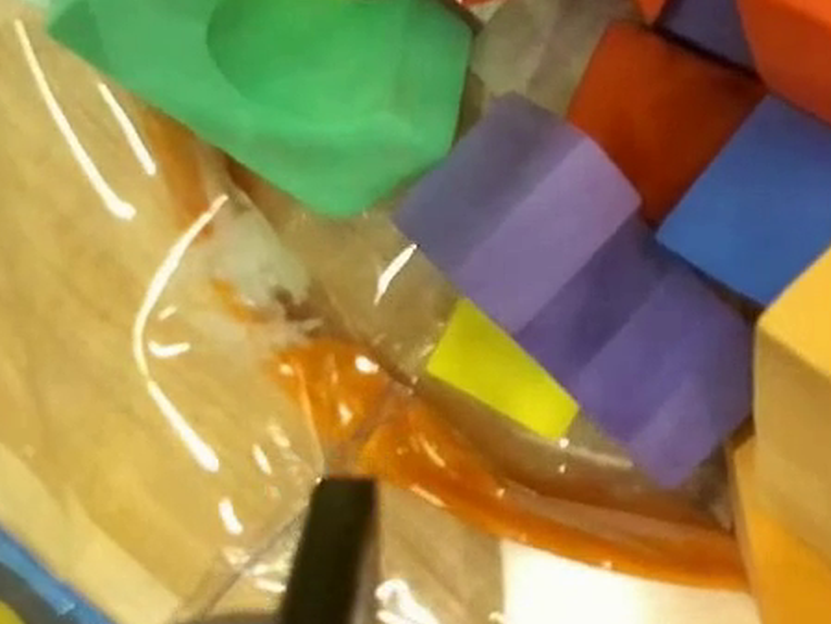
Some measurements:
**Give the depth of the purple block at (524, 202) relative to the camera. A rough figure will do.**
25 cm

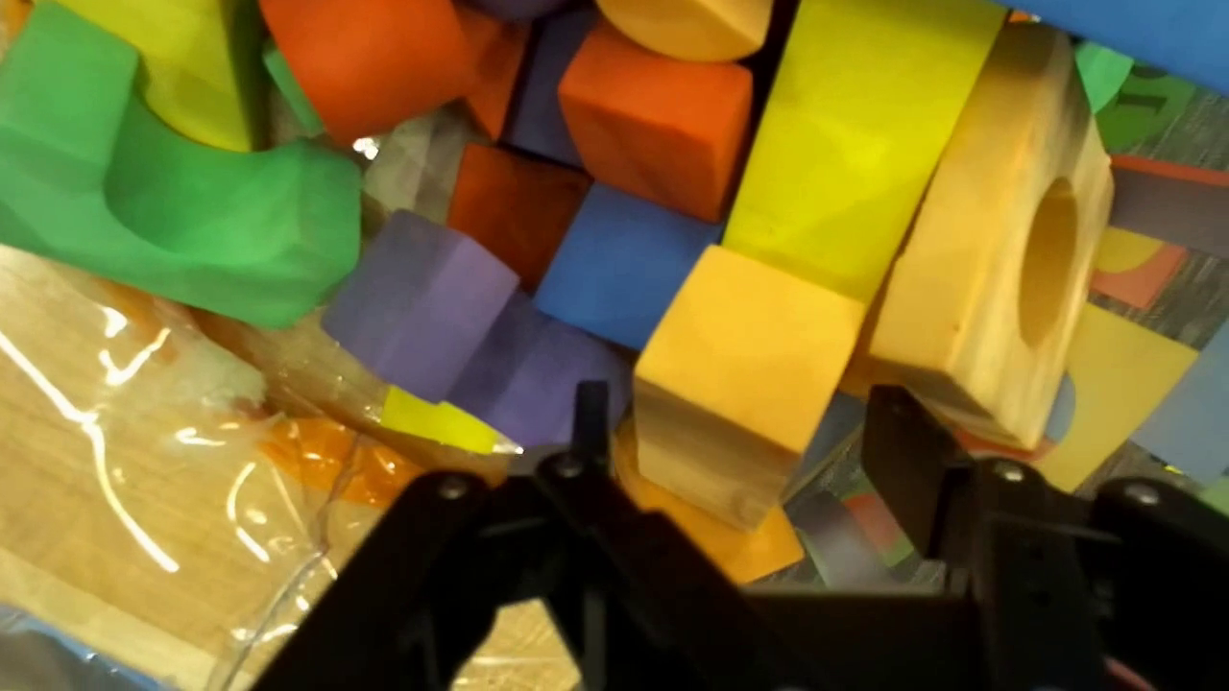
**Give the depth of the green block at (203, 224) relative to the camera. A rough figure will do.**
17 cm

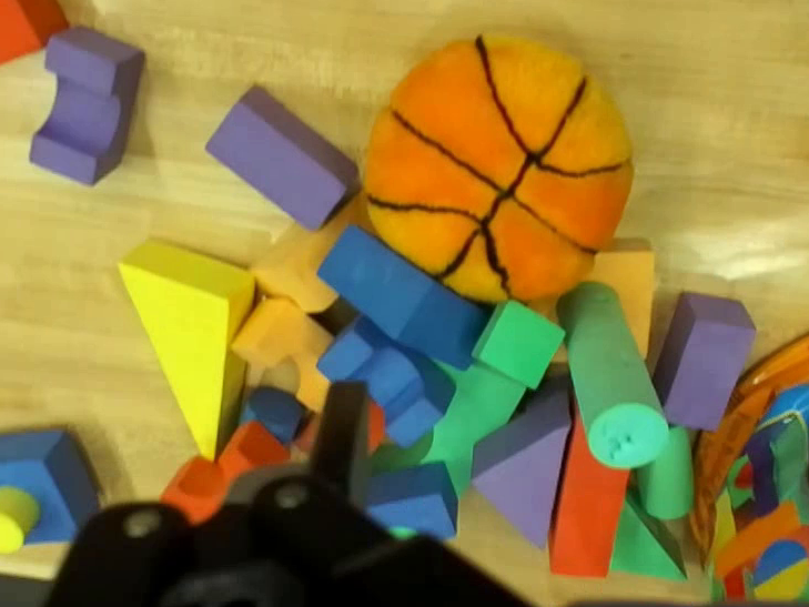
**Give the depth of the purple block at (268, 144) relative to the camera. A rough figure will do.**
45 cm

